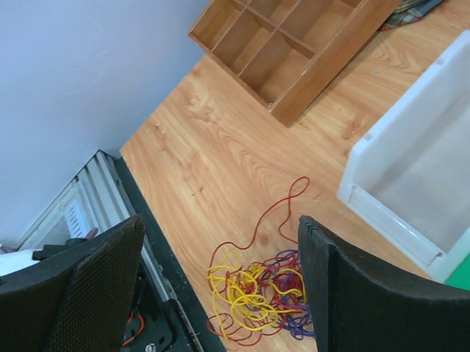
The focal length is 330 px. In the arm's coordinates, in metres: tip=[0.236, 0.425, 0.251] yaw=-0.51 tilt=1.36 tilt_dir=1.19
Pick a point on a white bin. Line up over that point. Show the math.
White bin: at (452, 158)
Spot straight below the gripper: (345, 290)
Gap right in the image ≈ 0.124 m
Gap up in the image ≈ 0.115 m
Image right, in the arm's axes = (cos(yaw), sin(yaw)) = (cos(-0.51), sin(-0.51)) = (0.873, -0.488)
Image up, in the arm's axes = (-sin(yaw), cos(yaw)) = (0.488, 0.873)
Move = gap right × image right + gap up × image up = 0.124 × (0.873, -0.488) + 0.115 × (0.488, 0.873) = (0.164, 0.040) m
Target = tip + move = (0.236, 0.425) + (0.164, 0.040) = (0.400, 0.465) m
Length of the move = √(0.164² + 0.040²) = 0.169 m
Already lined up (within 0.02 m)? 0.169 ≥ 0.02, so no
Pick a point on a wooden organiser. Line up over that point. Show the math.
Wooden organiser: at (283, 43)
Spot straight below the gripper: (345, 290)
Gap right in the image ≈ -0.026 m
Gap up in the image ≈ 0.323 m
Image right, in the arm's axes = (cos(yaw), sin(yaw)) = (cos(-0.51), sin(-0.51)) = (0.873, -0.488)
Image up, in the arm's axes = (-sin(yaw), cos(yaw)) = (0.488, 0.873)
Move = gap right × image right + gap up × image up = -0.026 × (0.873, -0.488) + 0.323 × (0.488, 0.873) = (0.135, 0.295) m
Target = tip + move = (0.236, 0.425) + (0.135, 0.295) = (0.371, 0.720) m
Length of the move = √(0.135² + 0.295²) = 0.324 m
Already lined up (within 0.02 m)? 0.324 ≥ 0.02, so no
